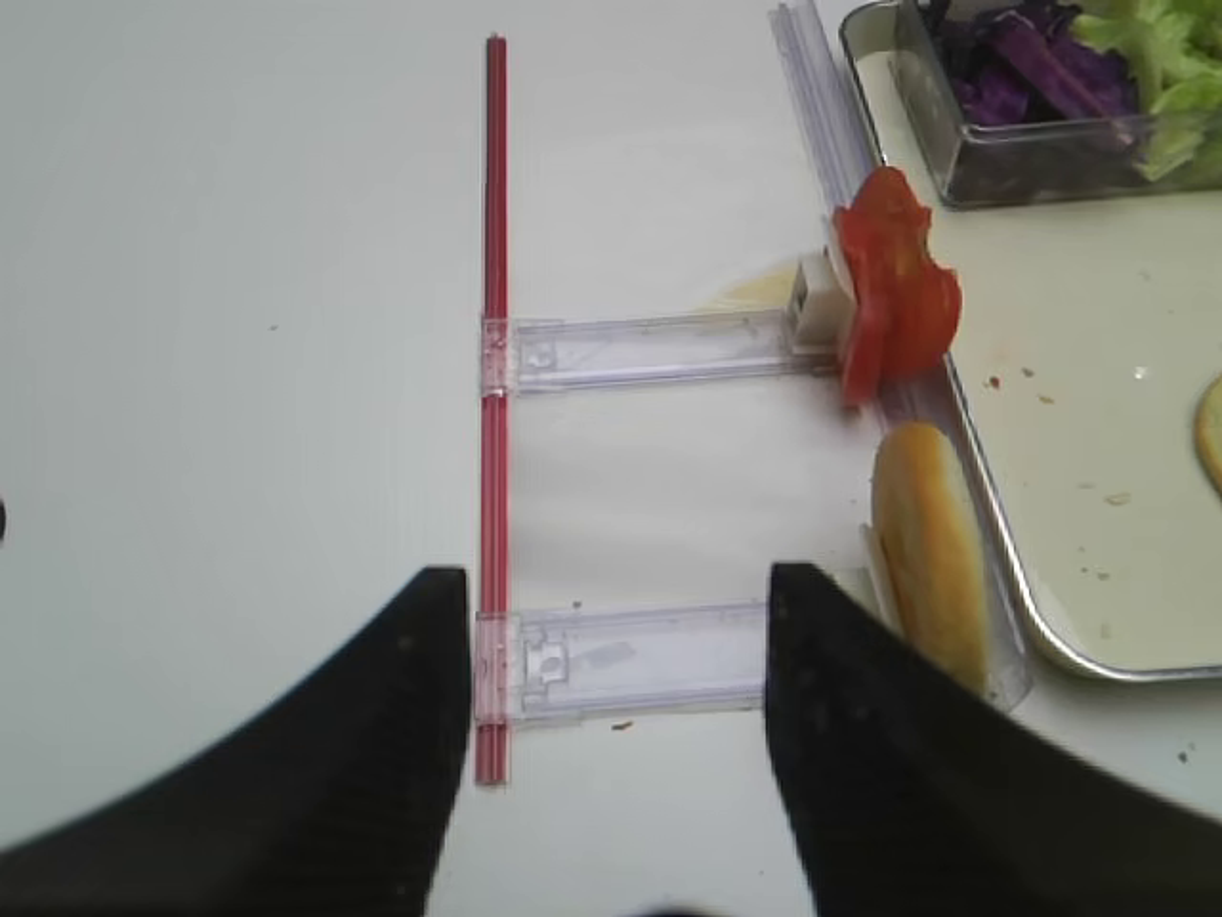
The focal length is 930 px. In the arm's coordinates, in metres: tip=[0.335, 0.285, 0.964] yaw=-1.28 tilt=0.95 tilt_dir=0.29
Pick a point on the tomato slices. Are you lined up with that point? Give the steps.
Tomato slices: at (896, 304)
Going straight down, the gripper lands at: (614, 867)
Error right in the image ≈ 0.112 m
Error up in the image ≈ 0.188 m
Image right, in the arm's axes = (cos(yaw), sin(yaw)) = (cos(-1.28), sin(-1.28)) = (0.287, -0.958)
Image up, in the arm's axes = (-sin(yaw), cos(yaw)) = (0.958, 0.287)
Move = error right × image right + error up × image up = 0.112 × (0.287, -0.958) + 0.188 × (0.958, 0.287) = (0.212, -0.053) m
Target = tip + move = (0.335, 0.285) + (0.212, -0.053) = (0.547, 0.232) m
Distance to move = √(0.212² + (-0.053)²) = 0.219 m
Lined up (within 0.02 m)? 0.219 ≥ 0.02, so no
